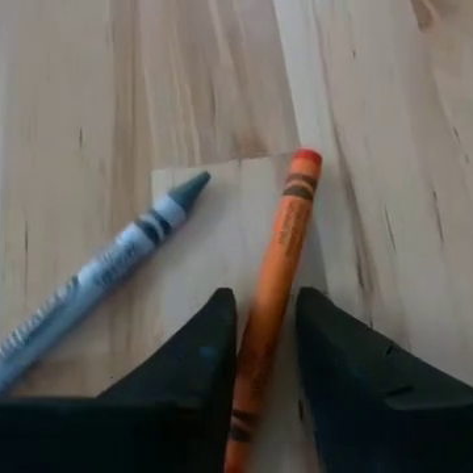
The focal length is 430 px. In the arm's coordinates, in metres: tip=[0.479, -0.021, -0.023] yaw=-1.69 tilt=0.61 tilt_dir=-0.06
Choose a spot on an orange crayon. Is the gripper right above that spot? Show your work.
Orange crayon: at (281, 250)
Where the gripper would land: (270, 314)
Gap right in the image ≈ 0.002 m
Gap up in the image ≈ 0.009 m
Image right, in the arm's axes = (cos(yaw), sin(yaw)) = (cos(-1.69), sin(-1.69)) = (-0.119, -0.993)
Image up, in the arm's axes = (-sin(yaw), cos(yaw)) = (0.993, -0.119)
Move = gap right × image right + gap up × image up = 0.002 × (-0.119, -0.993) + 0.009 × (0.993, -0.119) = (0.009, -0.003) m
Goal = tip + move = (0.479, -0.021) + (0.009, -0.003) = (0.488, -0.024) m
Distance to move = √(0.009² + (-0.003)²) = 0.009 m
Lined up (within 0.02 m)? 0.009 < 0.02, so yes
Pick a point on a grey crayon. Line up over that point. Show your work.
Grey crayon: at (91, 281)
Where the gripper would land: (270, 314)
Gap right in the image ≈ -0.038 m
Gap up in the image ≈ 0.005 m
Image right, in the arm's axes = (cos(yaw), sin(yaw)) = (cos(-1.69), sin(-1.69)) = (-0.119, -0.993)
Image up, in the arm's axes = (-sin(yaw), cos(yaw)) = (0.993, -0.119)
Move = gap right × image right + gap up × image up = -0.038 × (-0.119, -0.993) + 0.005 × (0.993, -0.119) = (0.009, 0.037) m
Goal = tip + move = (0.479, -0.021) + (0.009, 0.037) = (0.488, 0.016) m
Distance to move = √(0.009² + 0.037²) = 0.038 m
Lined up before the move (within 0.02 m)? 0.038 ≥ 0.02, so no
